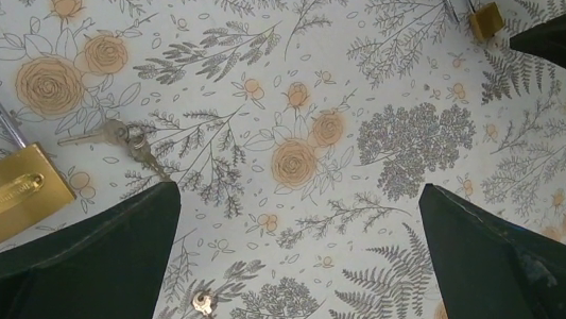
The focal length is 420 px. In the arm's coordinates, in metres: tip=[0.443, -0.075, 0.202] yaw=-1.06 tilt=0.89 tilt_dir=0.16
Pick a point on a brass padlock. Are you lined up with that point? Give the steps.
Brass padlock: at (20, 189)
Going straight down, the gripper lands at: (209, 152)
Gap right in the picture ≈ -0.121 m
Gap up in the picture ≈ -0.019 m
Picture right, in the arm's axes = (cos(yaw), sin(yaw)) = (cos(-1.06), sin(-1.06)) = (0.489, -0.872)
Picture up, in the arm's axes = (-sin(yaw), cos(yaw)) = (0.872, 0.489)
Move = gap right * picture right + gap up * picture up = -0.121 * (0.489, -0.872) + (-0.019) * (0.872, 0.489) = (-0.076, 0.096) m
Goal = tip + move = (0.443, -0.075) + (-0.076, 0.096) = (0.367, 0.021) m
Distance to move = sqrt((-0.076)^2 + 0.096^2) = 0.122 m
Lined up (within 0.02 m)? 0.122 >= 0.02, so no
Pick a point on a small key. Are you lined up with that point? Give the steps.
Small key: at (113, 133)
Going straight down, the gripper lands at: (209, 152)
Gap right in the picture ≈ -0.067 m
Gap up in the picture ≈ 0.016 m
Picture right, in the arm's axes = (cos(yaw), sin(yaw)) = (cos(-1.06), sin(-1.06)) = (0.489, -0.872)
Picture up, in the arm's axes = (-sin(yaw), cos(yaw)) = (0.872, 0.489)
Move = gap right * picture right + gap up * picture up = -0.067 * (0.489, -0.872) + 0.016 * (0.872, 0.489) = (-0.019, 0.066) m
Goal = tip + move = (0.443, -0.075) + (-0.019, 0.066) = (0.424, -0.009) m
Distance to move = sqrt((-0.019)^2 + 0.066^2) = 0.069 m
Lined up (within 0.02 m)? 0.069 >= 0.02, so no
